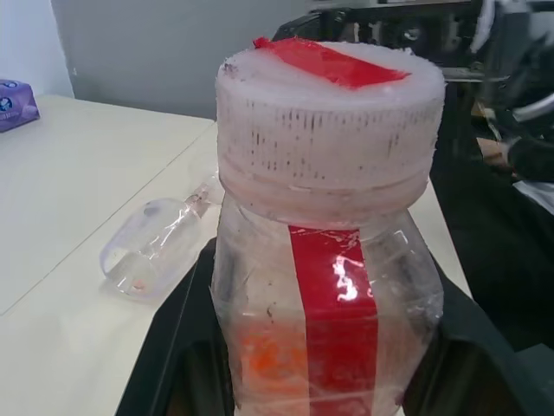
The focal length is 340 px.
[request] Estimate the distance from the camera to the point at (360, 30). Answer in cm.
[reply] 17.5 centimetres
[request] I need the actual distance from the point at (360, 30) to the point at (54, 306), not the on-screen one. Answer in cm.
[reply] 30.5 centimetres
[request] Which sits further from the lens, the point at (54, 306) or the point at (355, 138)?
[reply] the point at (54, 306)
